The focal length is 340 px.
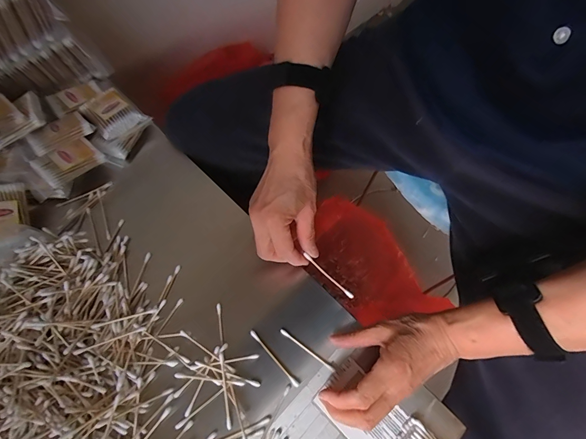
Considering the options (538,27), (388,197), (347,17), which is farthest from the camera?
(388,197)

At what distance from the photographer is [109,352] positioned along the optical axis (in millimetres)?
352

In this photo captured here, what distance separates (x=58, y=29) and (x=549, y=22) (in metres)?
0.537

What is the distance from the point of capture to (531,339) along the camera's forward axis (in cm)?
29.7

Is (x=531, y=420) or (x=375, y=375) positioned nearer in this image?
(x=375, y=375)

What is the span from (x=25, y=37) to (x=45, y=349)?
15.47 inches

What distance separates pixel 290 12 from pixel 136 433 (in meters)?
0.431

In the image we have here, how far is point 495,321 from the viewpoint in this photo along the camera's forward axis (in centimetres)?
30.8

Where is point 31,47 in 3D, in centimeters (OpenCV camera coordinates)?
(-34.4, -22.6, 43.3)

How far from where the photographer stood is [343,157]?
0.462 metres

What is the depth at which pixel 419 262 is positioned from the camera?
931 millimetres

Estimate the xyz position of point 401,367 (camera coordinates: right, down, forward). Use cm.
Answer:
(9.9, 13.6, 31.5)

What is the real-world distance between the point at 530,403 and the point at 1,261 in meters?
0.611

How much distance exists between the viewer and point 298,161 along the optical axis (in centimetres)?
34.3

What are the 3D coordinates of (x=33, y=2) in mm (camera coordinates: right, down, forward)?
(-321, -268, 408)

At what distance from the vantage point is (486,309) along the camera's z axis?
31.6 centimetres

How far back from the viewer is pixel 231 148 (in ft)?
1.499

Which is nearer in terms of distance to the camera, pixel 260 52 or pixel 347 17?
pixel 347 17

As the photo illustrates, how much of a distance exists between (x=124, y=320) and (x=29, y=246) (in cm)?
13.9

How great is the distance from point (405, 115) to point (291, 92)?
170 mm

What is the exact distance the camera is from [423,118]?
1.356ft

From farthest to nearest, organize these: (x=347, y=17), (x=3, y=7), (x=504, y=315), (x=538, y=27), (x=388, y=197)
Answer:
(x=388, y=197), (x=3, y=7), (x=347, y=17), (x=504, y=315), (x=538, y=27)

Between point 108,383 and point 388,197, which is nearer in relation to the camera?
point 108,383
